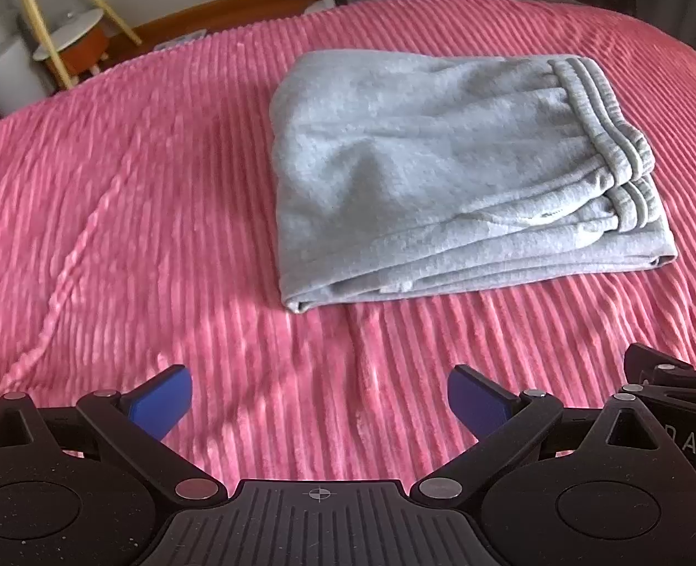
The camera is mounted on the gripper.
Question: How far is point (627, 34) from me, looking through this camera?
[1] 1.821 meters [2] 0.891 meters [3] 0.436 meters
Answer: [3] 0.436 meters

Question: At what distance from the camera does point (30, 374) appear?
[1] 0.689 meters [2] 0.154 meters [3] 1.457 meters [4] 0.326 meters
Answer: [4] 0.326 meters

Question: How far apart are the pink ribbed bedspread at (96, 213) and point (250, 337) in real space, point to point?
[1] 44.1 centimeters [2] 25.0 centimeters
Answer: [2] 25.0 centimeters

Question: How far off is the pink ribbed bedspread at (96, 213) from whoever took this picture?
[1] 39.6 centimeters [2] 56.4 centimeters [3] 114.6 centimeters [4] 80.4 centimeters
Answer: [1] 39.6 centimeters

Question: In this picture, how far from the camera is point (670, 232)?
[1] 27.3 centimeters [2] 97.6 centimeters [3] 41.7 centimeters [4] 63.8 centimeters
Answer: [1] 27.3 centimeters

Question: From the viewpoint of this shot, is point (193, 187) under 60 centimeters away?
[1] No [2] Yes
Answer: [2] Yes

